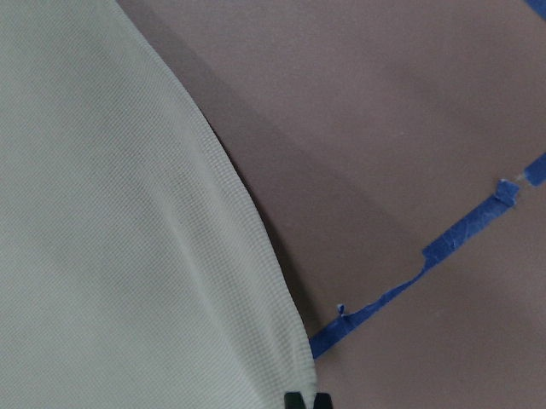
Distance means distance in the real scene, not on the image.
(1) how far between the spot at 239,175 and the spot at 326,17
Solution: 0.095m
(2) At what distance from the camera does the spot at 527,305 appear?
Solution: 0.188m
(3) In this picture, how far from the camera is the spot at 326,17?
Solution: 0.208m
